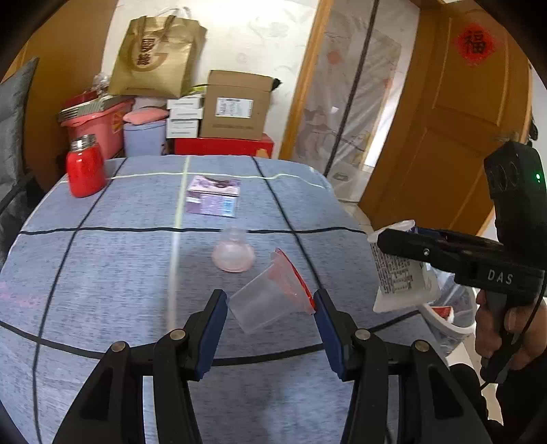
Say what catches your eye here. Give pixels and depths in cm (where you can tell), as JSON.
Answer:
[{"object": "clear cup", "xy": [265, 302]}, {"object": "blue checked desk", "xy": [103, 259], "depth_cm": 18.3}]

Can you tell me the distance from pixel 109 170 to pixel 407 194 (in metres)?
1.355

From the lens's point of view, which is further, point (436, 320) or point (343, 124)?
point (343, 124)

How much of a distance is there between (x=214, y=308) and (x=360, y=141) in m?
1.528

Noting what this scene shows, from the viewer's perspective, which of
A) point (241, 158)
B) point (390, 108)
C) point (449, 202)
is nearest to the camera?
point (241, 158)

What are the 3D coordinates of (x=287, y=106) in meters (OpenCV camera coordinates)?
(0.075, -0.608, 0.823)

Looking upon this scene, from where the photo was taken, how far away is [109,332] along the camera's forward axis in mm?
130

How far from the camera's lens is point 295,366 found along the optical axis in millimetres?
150

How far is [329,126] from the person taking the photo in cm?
117.5

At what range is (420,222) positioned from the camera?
2.938 ft

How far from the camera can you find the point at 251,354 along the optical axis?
15.3 centimetres

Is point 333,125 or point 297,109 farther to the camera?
point 333,125

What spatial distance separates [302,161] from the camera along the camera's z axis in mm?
1336

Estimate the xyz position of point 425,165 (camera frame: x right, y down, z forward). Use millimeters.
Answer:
(846, -399, 871)

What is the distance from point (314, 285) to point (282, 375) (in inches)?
4.30

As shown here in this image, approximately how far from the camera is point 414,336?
183mm

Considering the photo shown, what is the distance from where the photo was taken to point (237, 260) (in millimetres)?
229

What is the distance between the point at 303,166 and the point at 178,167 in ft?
0.997
